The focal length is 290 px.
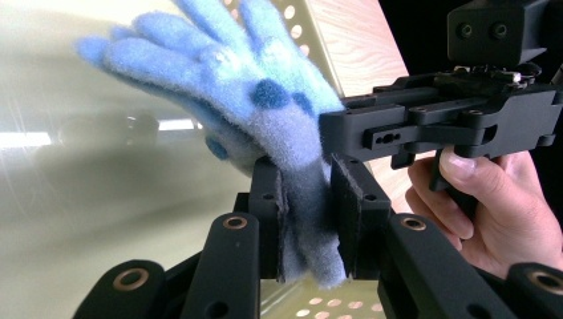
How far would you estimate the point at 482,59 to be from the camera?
167 millimetres

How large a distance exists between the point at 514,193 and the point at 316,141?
12.7 cm

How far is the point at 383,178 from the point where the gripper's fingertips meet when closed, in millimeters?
302

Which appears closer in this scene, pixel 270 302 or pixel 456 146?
pixel 456 146

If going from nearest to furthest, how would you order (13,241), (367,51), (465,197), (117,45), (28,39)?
(117,45) < (13,241) < (28,39) < (465,197) < (367,51)

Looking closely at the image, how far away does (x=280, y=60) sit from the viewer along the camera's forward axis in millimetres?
113

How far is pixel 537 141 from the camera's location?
14.9 centimetres

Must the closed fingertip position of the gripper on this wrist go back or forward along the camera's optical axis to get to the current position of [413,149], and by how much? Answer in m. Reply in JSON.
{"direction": "forward", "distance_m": 0.028}

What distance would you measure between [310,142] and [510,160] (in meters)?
0.154

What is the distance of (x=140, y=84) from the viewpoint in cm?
10.0

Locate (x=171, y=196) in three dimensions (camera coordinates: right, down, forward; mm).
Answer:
(-68, 22, 178)

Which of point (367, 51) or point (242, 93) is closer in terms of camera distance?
point (242, 93)

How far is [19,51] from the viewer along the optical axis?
14.1cm

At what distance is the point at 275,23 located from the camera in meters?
0.122

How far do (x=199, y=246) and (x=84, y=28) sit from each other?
146 mm

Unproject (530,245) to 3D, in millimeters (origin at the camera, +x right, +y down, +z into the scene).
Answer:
(149, 51, 172)

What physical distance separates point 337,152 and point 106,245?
0.126 metres

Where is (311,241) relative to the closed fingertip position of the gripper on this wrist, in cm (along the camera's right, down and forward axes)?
(0.0, 1.9, -1.9)

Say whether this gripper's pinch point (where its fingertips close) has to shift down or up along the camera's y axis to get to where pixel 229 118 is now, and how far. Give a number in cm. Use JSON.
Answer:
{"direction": "up", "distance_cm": 2.1}

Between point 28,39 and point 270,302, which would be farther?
point 270,302

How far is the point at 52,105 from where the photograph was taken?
14.6 centimetres

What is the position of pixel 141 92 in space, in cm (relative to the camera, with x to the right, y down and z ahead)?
(-8.8, -4.2, 18.1)

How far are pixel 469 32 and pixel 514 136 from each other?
6.8cm

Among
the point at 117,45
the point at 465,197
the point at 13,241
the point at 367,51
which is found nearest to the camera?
the point at 117,45

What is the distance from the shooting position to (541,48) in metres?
0.150

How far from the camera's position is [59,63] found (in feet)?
0.500

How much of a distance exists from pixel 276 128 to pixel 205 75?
1.17 inches
